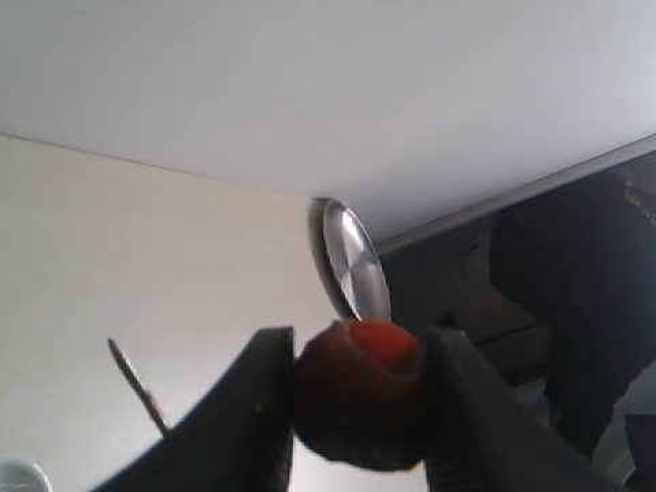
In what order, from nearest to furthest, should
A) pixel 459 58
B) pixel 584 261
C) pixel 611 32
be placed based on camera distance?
pixel 459 58 → pixel 611 32 → pixel 584 261

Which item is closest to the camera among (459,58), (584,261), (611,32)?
(459,58)

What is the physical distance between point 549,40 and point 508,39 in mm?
65

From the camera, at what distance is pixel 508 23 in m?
0.546

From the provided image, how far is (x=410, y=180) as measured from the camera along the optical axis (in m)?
1.021

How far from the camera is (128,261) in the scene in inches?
20.41

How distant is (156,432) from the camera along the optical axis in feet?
1.582

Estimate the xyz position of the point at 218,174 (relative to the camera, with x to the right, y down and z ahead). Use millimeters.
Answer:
(-111, -72, 683)

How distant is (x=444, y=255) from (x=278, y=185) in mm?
950

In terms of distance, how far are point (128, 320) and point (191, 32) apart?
213 mm

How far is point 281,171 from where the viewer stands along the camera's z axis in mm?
747

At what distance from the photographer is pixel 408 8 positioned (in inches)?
17.96

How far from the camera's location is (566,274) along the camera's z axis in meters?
1.615

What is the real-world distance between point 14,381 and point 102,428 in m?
0.069

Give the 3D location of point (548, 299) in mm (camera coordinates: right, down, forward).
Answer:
(539, 130, 1641)

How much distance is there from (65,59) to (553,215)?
141.2cm

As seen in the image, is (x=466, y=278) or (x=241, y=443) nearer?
(x=241, y=443)

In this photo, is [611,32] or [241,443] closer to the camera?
[241,443]

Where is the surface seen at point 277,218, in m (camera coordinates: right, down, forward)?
(-0.060, -0.033, 0.797)

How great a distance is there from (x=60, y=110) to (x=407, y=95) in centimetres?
32.2

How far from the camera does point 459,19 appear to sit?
19.79 inches

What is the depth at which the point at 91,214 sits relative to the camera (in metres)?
0.500

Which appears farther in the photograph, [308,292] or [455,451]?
[308,292]
